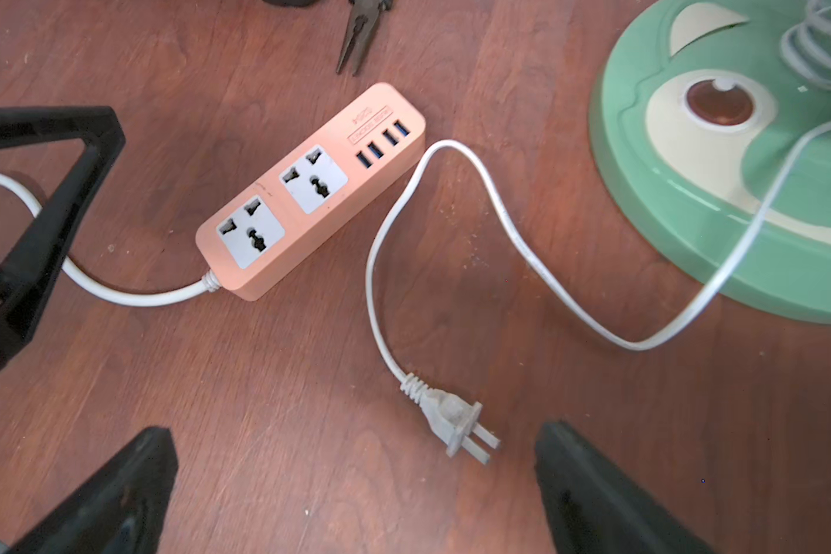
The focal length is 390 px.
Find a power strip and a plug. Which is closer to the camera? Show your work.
Power strip: pixel (343, 166), depth: about 25.5 cm
Plug: pixel (453, 416), depth: about 21.0 cm
Depths: 21.0 < 25.5
Closer: plug
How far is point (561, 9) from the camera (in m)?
0.314
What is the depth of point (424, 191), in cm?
27.7
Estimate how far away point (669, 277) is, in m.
0.238
